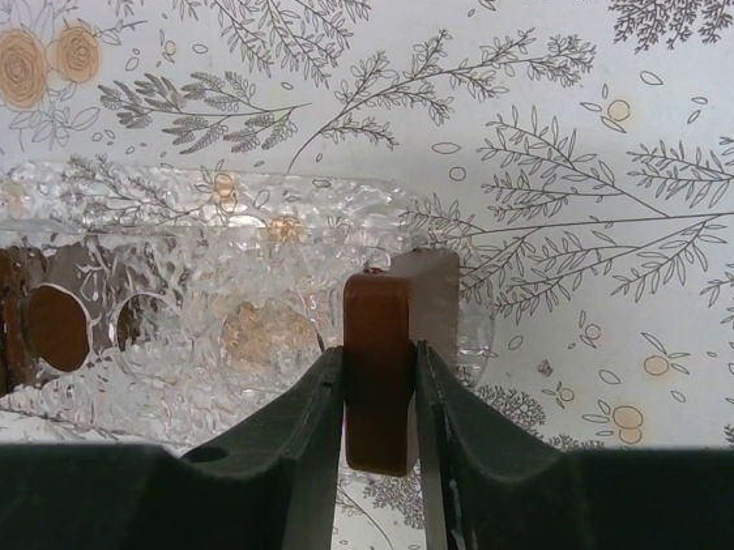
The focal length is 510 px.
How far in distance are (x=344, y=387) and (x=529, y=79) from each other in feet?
0.44

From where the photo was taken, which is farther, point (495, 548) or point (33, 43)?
point (33, 43)

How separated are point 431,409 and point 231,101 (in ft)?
0.61

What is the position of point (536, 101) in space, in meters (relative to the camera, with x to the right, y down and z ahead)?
(0.064, -0.065, 0.192)

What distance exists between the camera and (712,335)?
183 millimetres

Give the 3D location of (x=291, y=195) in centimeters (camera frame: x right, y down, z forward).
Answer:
(-3.4, -3.6, 23.3)

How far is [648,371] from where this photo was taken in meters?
0.19

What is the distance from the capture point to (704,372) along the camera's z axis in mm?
186

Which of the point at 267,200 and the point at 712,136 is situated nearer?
the point at 712,136

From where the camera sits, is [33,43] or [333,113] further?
[33,43]

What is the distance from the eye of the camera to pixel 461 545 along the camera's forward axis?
0.07 m

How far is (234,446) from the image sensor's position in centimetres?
7.9

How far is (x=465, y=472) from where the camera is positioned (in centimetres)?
6.7

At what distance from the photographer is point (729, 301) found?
18.0 cm

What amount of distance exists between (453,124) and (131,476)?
19.2 centimetres

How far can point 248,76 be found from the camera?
0.23 meters

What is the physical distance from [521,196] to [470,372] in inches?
3.01

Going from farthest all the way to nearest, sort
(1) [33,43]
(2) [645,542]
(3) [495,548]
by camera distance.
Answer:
(1) [33,43]
(3) [495,548]
(2) [645,542]

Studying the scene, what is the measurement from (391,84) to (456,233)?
2.59 inches

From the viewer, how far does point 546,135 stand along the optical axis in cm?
19.3

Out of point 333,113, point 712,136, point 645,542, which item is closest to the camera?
point 645,542

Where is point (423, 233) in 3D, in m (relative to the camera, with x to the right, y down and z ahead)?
(0.024, -0.017, 0.215)

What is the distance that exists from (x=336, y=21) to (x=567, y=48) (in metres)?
0.09
